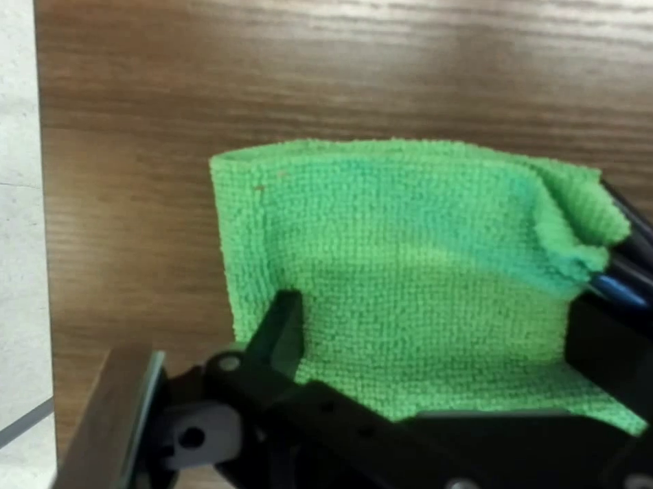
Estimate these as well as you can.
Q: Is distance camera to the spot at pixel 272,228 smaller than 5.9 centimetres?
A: Nope.
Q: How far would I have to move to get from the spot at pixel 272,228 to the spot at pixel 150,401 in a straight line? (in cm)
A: 6.1
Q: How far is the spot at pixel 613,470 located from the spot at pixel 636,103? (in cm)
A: 11.1
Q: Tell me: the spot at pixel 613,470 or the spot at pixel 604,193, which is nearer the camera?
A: spot at pixel 613,470
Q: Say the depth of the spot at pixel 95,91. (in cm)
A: 15.7
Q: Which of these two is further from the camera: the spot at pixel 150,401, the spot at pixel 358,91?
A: spot at pixel 358,91
